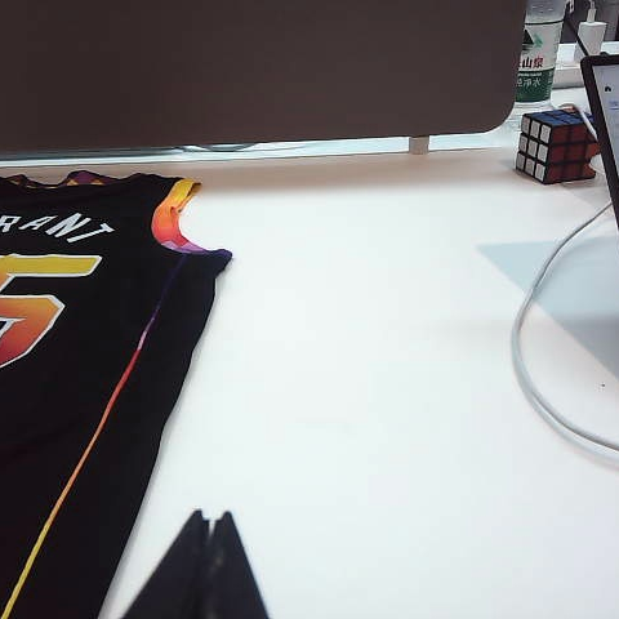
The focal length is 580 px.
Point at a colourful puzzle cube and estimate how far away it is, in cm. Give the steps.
Position in the image: (556, 145)
Endpoints: (552, 110), (559, 181)
Span in the image = √((559 − 552)² + (181 − 110)²) = 71 px
Physical span ≈ 7.6 cm
Depth = focal length × physical span / span in the image = 580 × 7.6 / 71 = 62.1 cm
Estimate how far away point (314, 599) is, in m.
0.236
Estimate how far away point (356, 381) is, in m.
0.351
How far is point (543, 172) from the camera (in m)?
0.602
